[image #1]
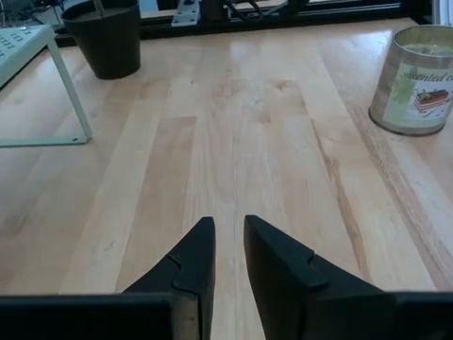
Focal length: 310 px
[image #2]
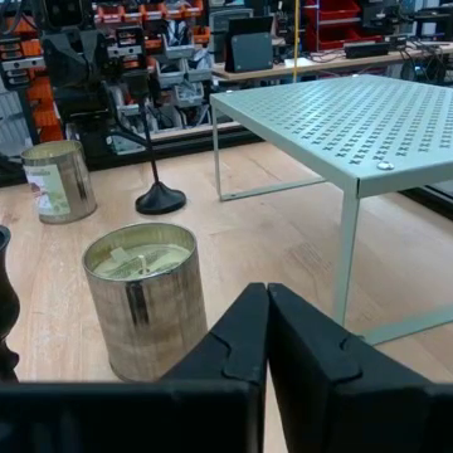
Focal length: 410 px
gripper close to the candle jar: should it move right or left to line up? left
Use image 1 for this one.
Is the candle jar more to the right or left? right
